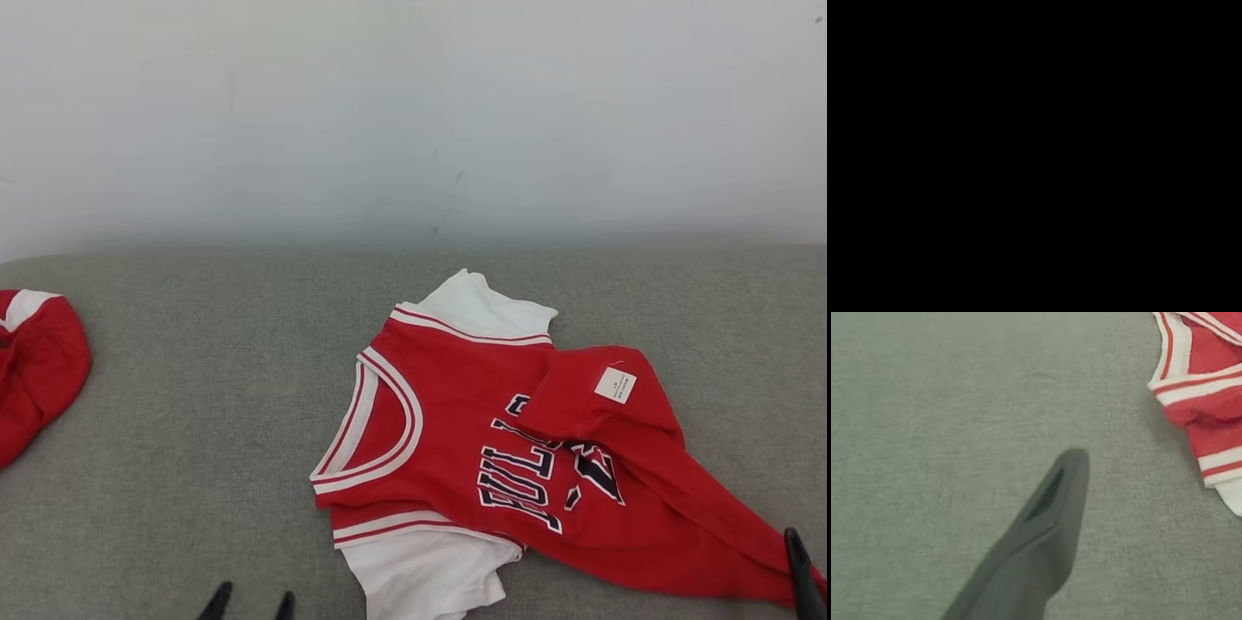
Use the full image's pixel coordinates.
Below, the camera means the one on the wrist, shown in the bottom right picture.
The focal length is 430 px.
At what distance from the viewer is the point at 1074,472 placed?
97 mm

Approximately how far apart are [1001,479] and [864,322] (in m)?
0.185

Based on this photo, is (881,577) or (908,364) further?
(908,364)

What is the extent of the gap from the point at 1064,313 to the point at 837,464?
7.43 inches

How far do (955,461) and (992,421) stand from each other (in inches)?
1.21

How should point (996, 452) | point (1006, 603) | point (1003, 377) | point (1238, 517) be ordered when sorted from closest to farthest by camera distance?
point (1006, 603), point (1238, 517), point (996, 452), point (1003, 377)

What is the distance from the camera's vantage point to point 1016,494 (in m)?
0.208

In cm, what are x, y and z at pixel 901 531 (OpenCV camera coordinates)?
(-5.4, 2.6, 20.3)

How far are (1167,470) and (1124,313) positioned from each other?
0.174 meters

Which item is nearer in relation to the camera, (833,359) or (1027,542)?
(1027,542)

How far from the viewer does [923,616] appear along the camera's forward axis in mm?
180

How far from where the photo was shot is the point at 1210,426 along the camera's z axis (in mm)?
205

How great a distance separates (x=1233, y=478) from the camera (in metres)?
0.194

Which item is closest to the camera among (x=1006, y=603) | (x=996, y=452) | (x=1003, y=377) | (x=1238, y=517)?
(x=1006, y=603)

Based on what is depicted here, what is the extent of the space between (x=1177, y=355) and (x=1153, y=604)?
0.165m

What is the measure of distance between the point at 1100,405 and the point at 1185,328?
107mm

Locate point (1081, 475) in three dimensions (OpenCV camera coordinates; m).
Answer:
(0.010, 0.002, 0.101)

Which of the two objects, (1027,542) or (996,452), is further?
(996,452)

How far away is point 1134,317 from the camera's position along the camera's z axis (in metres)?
0.322

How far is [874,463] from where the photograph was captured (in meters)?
0.228

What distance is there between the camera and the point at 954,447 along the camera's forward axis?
230 mm

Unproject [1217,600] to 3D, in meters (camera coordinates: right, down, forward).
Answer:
(0.072, 0.056, 0.169)

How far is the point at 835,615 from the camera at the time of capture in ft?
0.605
